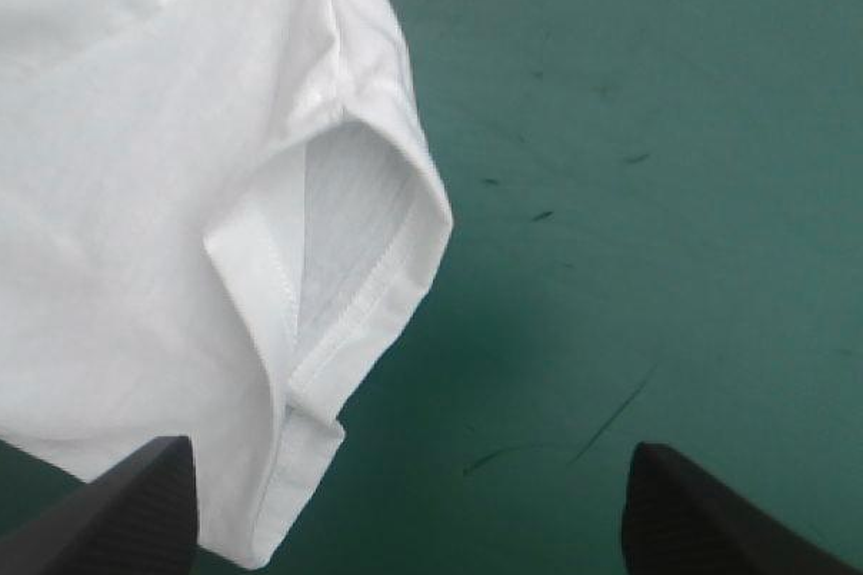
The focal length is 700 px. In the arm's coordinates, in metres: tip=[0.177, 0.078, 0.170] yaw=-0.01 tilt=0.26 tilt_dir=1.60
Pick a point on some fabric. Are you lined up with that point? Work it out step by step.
Fabric: pixel (200, 216)
Where the gripper would land: (411, 379)
Gap right in the image ≈ -0.062 m
Gap up in the image ≈ 0.047 m
Image right, in the arm's axes = (cos(yaw), sin(yaw)) = (cos(-0.01), sin(-0.01)) = (1.000, -0.010)
Image up, in the arm's axes = (-sin(yaw), cos(yaw)) = (0.010, 1.000)
Move = gap right * image right + gap up * image up = -0.062 * (1.000, -0.010) + 0.047 * (0.010, 1.000) = (-0.062, 0.048) m
Target = tip + move = (0.177, 0.078) + (-0.062, 0.048) = (0.115, 0.126) m
Length of the move = sqrt((-0.062)^2 + 0.048^2) = 0.078 m
Lined up (within 0.02 m)? 0.078 >= 0.02, so no
